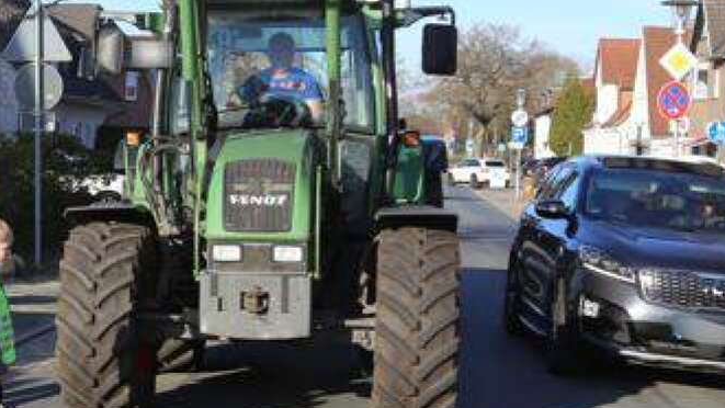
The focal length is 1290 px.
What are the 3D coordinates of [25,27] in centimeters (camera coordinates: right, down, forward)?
(-396, -207, 1497)

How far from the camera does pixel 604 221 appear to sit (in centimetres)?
1029

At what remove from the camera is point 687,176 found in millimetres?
11061

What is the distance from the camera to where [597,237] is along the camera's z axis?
979 cm

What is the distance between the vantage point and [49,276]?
603 inches

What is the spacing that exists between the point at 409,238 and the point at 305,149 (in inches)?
30.8

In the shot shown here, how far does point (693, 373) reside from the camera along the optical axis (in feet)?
34.1

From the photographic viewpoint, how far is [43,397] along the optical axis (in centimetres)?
835

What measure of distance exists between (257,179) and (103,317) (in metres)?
1.14

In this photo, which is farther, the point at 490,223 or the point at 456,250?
the point at 490,223

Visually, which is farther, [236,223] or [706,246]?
[706,246]

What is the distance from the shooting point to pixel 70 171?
18456 millimetres

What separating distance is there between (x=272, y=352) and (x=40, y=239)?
6364 millimetres

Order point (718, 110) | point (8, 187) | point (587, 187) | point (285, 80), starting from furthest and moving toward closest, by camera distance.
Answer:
point (718, 110)
point (8, 187)
point (587, 187)
point (285, 80)

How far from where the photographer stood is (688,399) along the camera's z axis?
9.24 metres

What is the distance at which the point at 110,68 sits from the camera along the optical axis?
7.91 m

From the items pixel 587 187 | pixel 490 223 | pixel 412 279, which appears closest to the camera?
pixel 412 279

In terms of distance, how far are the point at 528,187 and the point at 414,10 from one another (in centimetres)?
4228

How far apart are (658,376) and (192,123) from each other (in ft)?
14.9

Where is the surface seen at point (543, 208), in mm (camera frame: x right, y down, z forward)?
(1507, 39, 10817)

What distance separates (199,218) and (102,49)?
4.21 ft

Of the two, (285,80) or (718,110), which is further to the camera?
(718,110)

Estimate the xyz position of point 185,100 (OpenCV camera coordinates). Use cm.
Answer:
(-115, -67, 835)
